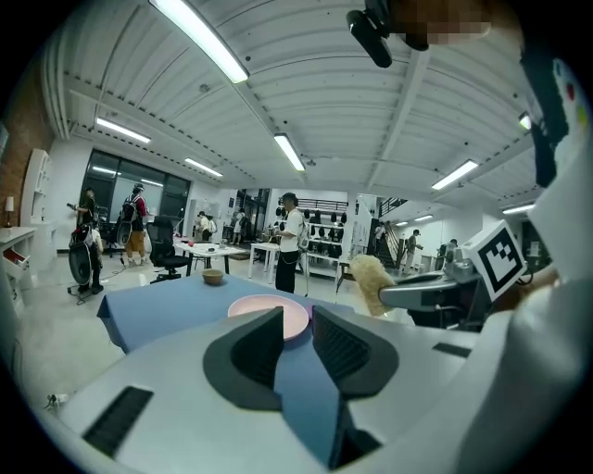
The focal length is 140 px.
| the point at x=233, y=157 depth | 3.1 metres. |
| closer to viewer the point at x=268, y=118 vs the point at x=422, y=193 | The point at x=268, y=118. |
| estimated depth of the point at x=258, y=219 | 5.0 metres. |
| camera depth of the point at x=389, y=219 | 4.7 metres. |
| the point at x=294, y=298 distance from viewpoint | 0.6 metres. |
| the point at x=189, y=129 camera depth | 1.9 metres. |
